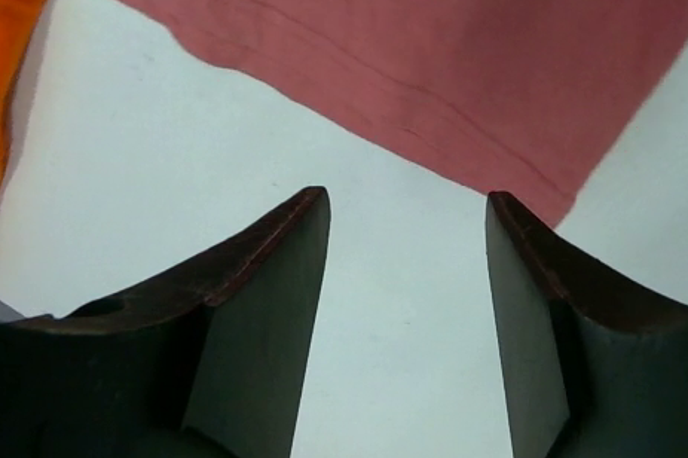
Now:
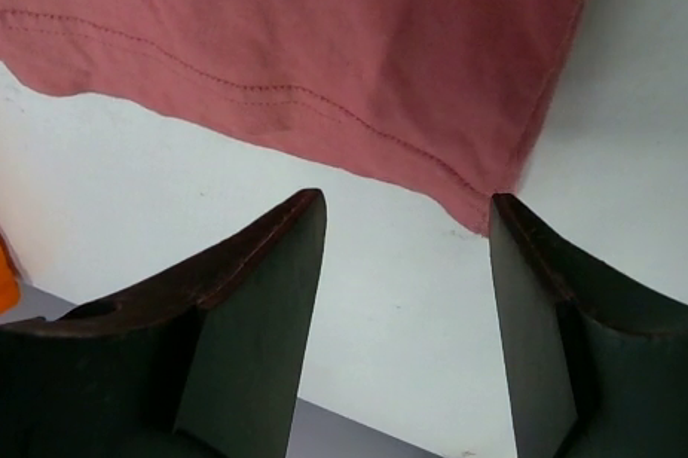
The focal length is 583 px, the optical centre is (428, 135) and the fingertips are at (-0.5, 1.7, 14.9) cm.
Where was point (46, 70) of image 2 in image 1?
[219, 41]
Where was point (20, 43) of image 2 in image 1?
[214, 13]
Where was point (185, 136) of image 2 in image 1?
[299, 125]
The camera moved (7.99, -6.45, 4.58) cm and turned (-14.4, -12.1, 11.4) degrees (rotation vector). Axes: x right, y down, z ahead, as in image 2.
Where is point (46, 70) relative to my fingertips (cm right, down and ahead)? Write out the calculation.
In image 1: (219, 41)
Lens distortion: small
Corrected for the turn = (219, 41) rotated by (14.4, 12.1, -11.4) degrees = (312, -76)
Disparity in x = 312 - 46 = 266 px
Pixels from centre = 312 - 428 = -116 px
Depth = (focal length × move right - pixels from centre × move ahead) / disparity = (583 × 7.99 - (-116) × 4.58) / 266 = (4658.17 - (-531.28)) / 266 = 5189.45 / 266 = 19.5 cm
Right of the camera ≈ -13.0 cm
Down from the camera ≈ -2.2 cm
From the fingertips = (right, down, depth) - fingertips = (-13.0, -2.2, 19.5) - (-0.5, 1.7, 14.9) = (-12.5, -3.9, 4.6) cm
Is that point where the fingertips would close? no
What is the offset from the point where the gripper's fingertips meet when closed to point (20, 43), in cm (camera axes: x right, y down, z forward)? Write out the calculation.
In image 1: (214, 13)
Lens distortion: small
Corrected for the turn = (214, 13) rotated by (14.4, 12.1, -11.4) degrees = (300, -104)
Disparity in x = 300 - 20 = 280 px
Pixels from centre = 300 - 428 = -128 px
Depth = (focal length × move right - pixels from centre × move ahead) / disparity = (583 × 7.99 - (-128) × 4.58) / 280 = (4658.17 - (-586.24)) / 280 = 5244.41 / 280 = 18.7 cm
Right of the camera ≈ -13.3 cm
Down from the camera ≈ -3.0 cm
From the fingertips = (right, down, depth) - fingertips = (-13.3, -3.0, 18.7) - (-0.5, 1.7, 14.9) = (-12.8, -4.7, 3.8) cm
Is that point where the fingertips would close? no
